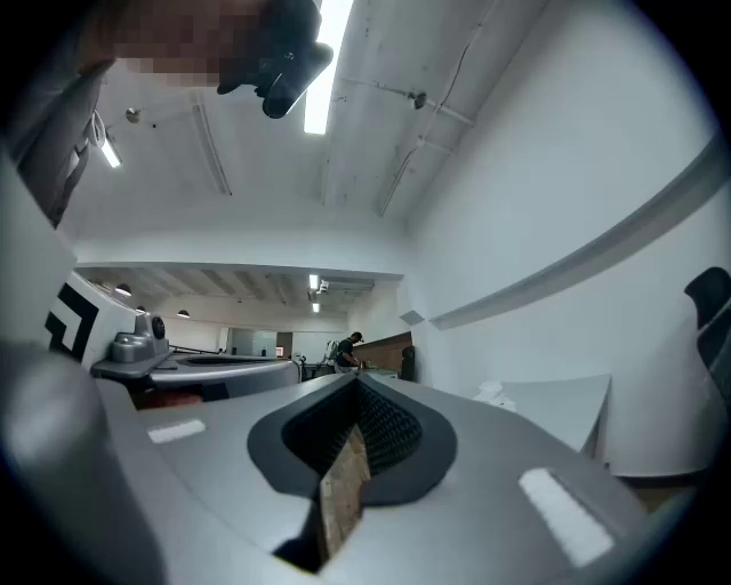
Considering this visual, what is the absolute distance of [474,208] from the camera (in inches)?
54.22

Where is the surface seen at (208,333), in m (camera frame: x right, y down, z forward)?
(-6.458, 1.827, 5.624)

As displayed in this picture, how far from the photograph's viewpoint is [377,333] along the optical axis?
3931 millimetres

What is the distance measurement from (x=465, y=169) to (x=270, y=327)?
703.4cm

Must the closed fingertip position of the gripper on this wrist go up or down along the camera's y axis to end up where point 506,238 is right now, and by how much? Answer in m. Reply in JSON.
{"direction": "up", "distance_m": 0.447}

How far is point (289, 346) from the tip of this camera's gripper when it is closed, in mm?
6955

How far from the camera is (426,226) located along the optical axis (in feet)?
7.087

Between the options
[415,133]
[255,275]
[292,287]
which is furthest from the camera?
[292,287]

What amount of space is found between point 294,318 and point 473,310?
20.166ft

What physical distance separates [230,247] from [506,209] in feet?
9.773

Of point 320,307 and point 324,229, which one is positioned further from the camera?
point 320,307

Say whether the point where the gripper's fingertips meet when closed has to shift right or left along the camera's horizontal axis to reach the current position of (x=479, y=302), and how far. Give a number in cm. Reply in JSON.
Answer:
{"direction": "right", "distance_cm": 106.8}

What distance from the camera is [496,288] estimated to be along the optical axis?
1.184 m

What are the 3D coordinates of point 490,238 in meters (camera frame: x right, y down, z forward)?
(1.064, -0.429, 1.234)

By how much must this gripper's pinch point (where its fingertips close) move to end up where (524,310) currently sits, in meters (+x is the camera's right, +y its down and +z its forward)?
(1.260, 0.112, 0.949)

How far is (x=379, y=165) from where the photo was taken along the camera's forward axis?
2007mm

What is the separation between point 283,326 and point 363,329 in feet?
10.622

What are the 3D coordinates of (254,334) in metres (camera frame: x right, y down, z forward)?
(-4.362, 1.792, 6.074)

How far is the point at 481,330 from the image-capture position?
1461 millimetres

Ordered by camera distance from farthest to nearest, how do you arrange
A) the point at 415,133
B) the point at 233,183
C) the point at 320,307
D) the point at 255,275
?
the point at 320,307
the point at 255,275
the point at 233,183
the point at 415,133

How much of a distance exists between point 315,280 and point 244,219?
2181mm

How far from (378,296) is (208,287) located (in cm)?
650.0

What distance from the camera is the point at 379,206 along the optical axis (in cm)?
260.4

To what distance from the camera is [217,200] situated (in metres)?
2.059

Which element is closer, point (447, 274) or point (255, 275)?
point (447, 274)

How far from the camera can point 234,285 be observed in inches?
216.82
